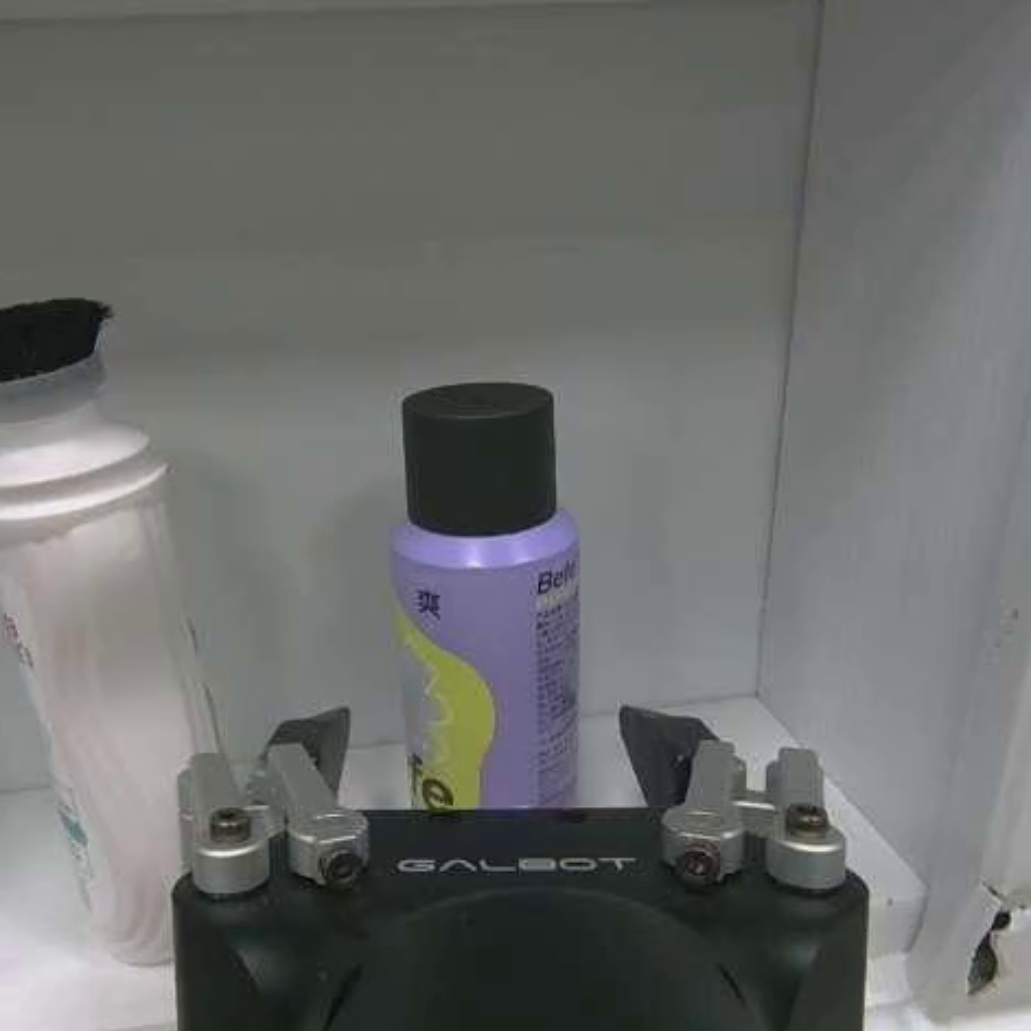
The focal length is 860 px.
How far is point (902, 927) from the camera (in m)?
0.206
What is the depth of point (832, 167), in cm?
21.8
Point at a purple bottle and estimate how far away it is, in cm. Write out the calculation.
Location: (487, 563)
Endpoints: (397, 596), (576, 596)
Size in pixels = 576 - 397 = 179 px
True size ~ 4.1 cm
Depth = focal length * true size / size in pixels = 860 * 4.1 / 179 = 19.7 cm
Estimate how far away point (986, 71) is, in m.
0.163
